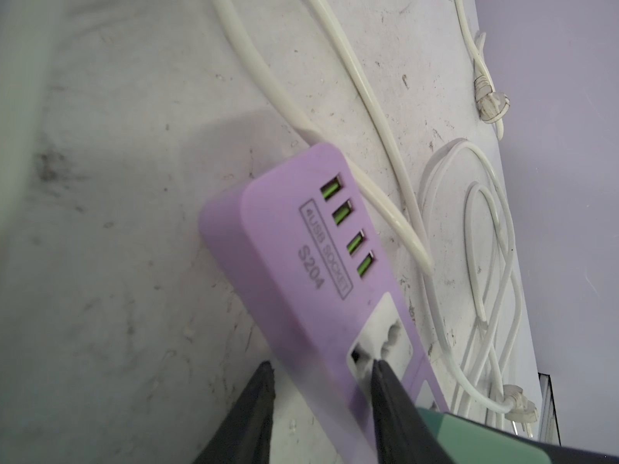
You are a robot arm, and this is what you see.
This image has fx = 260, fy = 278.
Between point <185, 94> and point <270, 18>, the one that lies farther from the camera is point <270, 18>.
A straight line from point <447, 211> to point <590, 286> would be 0.39 meters long.
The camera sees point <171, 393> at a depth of 0.08 meters.
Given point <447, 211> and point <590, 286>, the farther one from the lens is point <590, 286>.
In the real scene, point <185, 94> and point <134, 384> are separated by 0.09 meters, point to point.
